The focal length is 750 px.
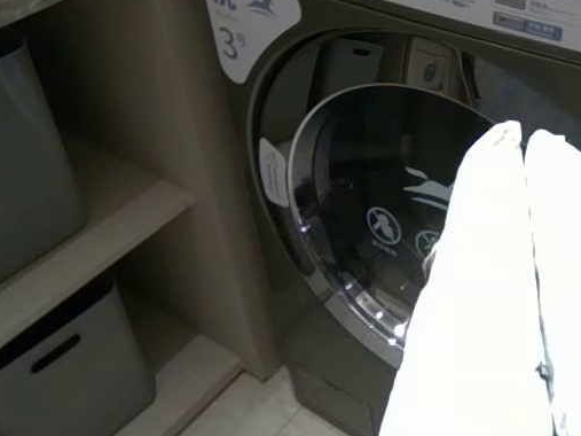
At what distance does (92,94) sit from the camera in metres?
1.228

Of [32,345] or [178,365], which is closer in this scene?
[32,345]

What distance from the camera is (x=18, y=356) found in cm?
117.2

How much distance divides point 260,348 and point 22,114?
0.627 metres

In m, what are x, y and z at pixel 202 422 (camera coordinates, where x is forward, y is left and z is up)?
(1.461, 0.154, -0.375)

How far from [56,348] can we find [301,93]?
587mm

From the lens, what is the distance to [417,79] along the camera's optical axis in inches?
29.17

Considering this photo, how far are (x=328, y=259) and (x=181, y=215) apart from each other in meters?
0.332

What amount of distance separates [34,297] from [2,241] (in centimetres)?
8.6

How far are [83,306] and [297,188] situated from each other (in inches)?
16.74

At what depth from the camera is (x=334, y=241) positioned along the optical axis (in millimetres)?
1024

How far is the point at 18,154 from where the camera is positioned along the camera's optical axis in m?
1.031

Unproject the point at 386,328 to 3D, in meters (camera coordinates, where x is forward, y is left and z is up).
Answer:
(1.044, -0.134, -0.151)

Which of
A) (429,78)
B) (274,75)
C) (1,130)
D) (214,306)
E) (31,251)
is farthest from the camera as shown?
(214,306)

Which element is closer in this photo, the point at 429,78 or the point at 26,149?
the point at 429,78

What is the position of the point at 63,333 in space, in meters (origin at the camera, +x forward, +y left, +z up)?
(1.208, 0.324, -0.168)

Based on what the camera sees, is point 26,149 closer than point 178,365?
Yes

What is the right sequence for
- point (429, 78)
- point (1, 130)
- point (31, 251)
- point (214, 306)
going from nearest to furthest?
point (429, 78)
point (1, 130)
point (31, 251)
point (214, 306)

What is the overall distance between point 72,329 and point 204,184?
0.295 metres

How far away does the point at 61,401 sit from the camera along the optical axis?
4.182ft

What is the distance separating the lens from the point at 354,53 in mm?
779

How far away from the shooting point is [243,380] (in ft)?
4.974

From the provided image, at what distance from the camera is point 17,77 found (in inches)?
38.59
